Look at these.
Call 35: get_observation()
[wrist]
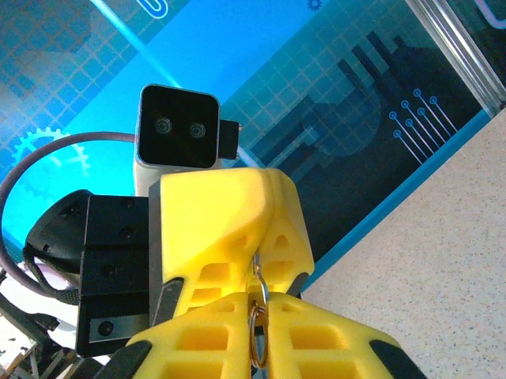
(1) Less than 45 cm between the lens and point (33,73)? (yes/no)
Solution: No
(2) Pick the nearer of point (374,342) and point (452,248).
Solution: Point (374,342)
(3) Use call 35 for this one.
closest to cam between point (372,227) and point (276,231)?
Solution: Point (276,231)
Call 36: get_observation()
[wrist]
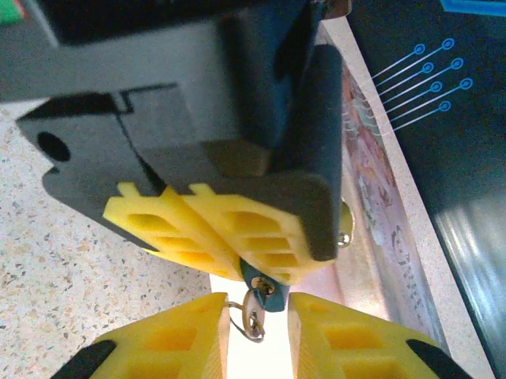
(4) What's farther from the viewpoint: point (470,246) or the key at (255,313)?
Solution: Point (470,246)
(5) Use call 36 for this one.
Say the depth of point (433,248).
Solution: 51.0 cm
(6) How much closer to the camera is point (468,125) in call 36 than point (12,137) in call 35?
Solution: 13.5 cm
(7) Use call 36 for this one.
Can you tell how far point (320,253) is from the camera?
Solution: 6.8 cm
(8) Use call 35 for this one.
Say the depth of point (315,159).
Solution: 70.7 cm
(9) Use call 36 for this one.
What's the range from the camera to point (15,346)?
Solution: 14.0 cm
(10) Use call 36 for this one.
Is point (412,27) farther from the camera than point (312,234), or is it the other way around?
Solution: Point (412,27)
